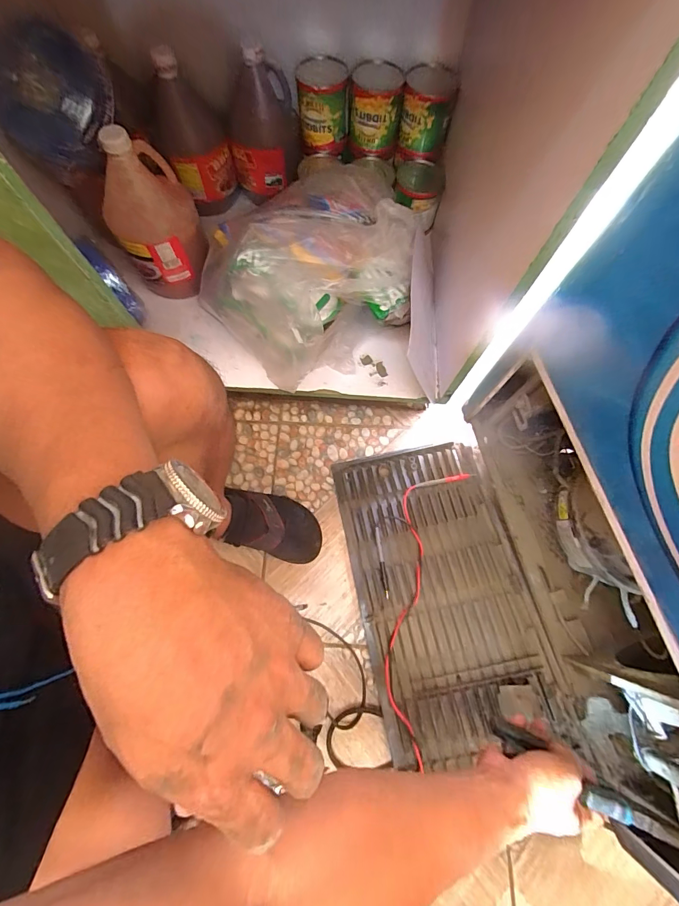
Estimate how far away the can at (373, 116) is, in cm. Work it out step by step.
Endpoints: (378, 59), (372, 157)
True span: about 19.5 cm
Apparent span = sqrt((378 - 372)^2 + (157 - 59)^2) = 98 px
Focal length: about 380 px
Distance = focal length * true span / apparent span = 380 * 19.5 / 98 = 75.6 cm
